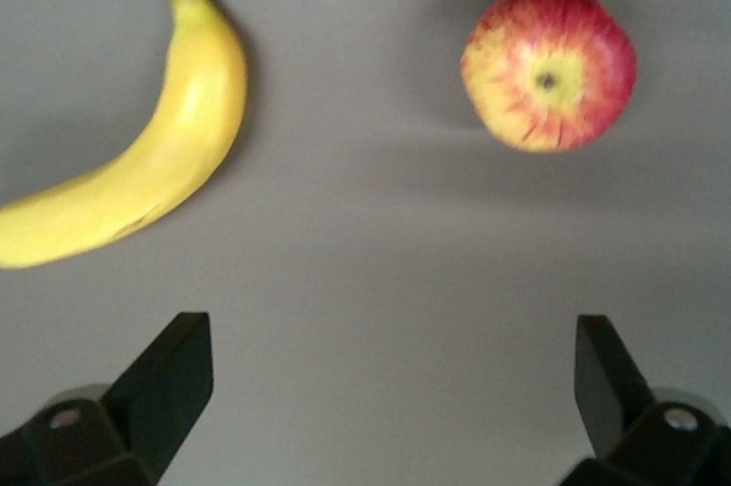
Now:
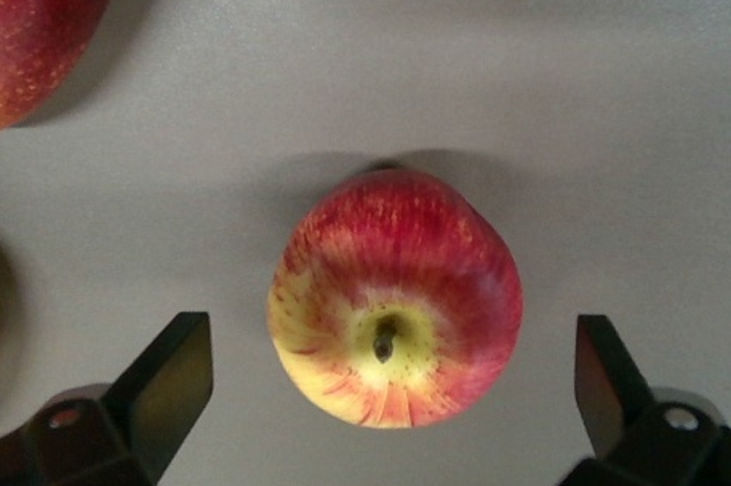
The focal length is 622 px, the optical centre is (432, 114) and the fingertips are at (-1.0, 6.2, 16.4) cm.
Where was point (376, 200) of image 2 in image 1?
out of view
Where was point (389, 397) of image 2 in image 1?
[548, 117]
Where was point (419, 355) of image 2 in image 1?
[569, 91]
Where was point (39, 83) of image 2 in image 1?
out of view
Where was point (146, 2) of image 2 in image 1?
out of view
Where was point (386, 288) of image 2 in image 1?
[555, 39]
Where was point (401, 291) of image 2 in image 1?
[565, 41]
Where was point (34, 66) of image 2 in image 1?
out of view
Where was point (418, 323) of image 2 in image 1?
[571, 68]
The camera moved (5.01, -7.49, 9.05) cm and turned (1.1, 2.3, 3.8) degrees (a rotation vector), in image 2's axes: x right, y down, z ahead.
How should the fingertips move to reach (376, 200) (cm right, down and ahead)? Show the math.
Match in image 1: out of view, so can't triangulate
Estimated depth ≈ 17.7 cm
Right of the camera = (x - centre x) * depth / focal length = (376 - 432) * 17.7 / 622 = -1.6 cm
Down from the camera = (y - centre y) * depth / focal length = (200 - 114) * 17.7 / 622 = 2.4 cm
From the fingertips = (right, down, depth) - fingertips = (-1.6, 2.4, 17.7) - (-1.0, 6.2, 16.4) = (-0.6, -3.8, 1.3) cm
Between the fingers? no
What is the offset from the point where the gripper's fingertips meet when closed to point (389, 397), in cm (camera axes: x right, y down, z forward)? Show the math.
Match in image 1: (548, 117)
Lens distortion: small
Without the rotation = (548, 117) rotated by (-1.1, -2.3, -3.8) degrees = (523, 122)
Parallax in y = 122 - 397 = -275 px
Pixels from centre = 122 - 114 = 8 px
Depth = (focal length * move down - pixels from centre * move ahead) / parallax = (622 * (-7.49) - 8 * 9.05) / (-275) = (-4658.78 - 72.4) / (-275) = -4731.18 / (-275) = 17.2 cm
Right of the camera = (x - centre x) * depth / focal length = (389 - 432) * 17.2 / 622 = -1.2 cm
Down from the camera = (y - centre y) * depth / focal length = (397 - 114) * 17.2 / 622 = 7.8 cm
From the fingertips = (right, down, depth) - fingertips = (-1.2, 7.8, 17.2) - (-1.0, 6.2, 16.4) = (-0.2, 1.6, 0.8) cm
Between the fingers? maybe
